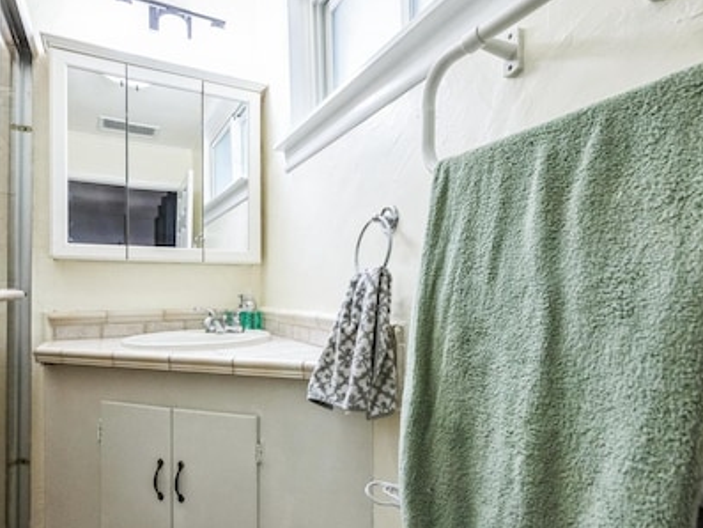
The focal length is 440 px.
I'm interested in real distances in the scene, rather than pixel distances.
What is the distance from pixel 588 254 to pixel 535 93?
1.33 feet

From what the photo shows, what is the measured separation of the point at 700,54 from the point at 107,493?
5.45 ft

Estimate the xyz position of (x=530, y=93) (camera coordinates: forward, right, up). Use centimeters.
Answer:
(74, 30, 28)

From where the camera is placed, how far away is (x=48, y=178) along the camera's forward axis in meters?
1.68

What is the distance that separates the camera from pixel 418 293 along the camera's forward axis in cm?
67

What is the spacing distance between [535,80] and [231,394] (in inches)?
40.1

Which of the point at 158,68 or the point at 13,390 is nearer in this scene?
the point at 13,390

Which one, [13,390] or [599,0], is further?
[13,390]

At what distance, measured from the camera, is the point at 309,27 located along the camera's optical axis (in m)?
1.83

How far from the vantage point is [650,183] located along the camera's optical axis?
1.31 feet

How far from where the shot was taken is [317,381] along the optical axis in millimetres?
1015

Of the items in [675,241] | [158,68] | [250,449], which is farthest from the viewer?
[158,68]

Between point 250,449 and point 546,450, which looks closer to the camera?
point 546,450

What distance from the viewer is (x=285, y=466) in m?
1.12

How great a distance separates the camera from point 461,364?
1.89ft

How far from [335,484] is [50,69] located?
5.94ft

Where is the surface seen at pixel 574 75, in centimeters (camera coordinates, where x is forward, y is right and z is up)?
(67, 33, 28)

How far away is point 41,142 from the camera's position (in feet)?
5.58

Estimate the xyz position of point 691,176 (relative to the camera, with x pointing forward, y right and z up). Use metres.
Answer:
(0.37, 0.28, 0.07)

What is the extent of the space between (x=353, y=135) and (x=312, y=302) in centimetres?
60

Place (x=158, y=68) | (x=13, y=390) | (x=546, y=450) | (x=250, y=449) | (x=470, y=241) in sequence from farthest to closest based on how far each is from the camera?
(x=158, y=68), (x=13, y=390), (x=250, y=449), (x=470, y=241), (x=546, y=450)

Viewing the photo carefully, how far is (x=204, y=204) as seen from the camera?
1.90m

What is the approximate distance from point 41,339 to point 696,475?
1931mm
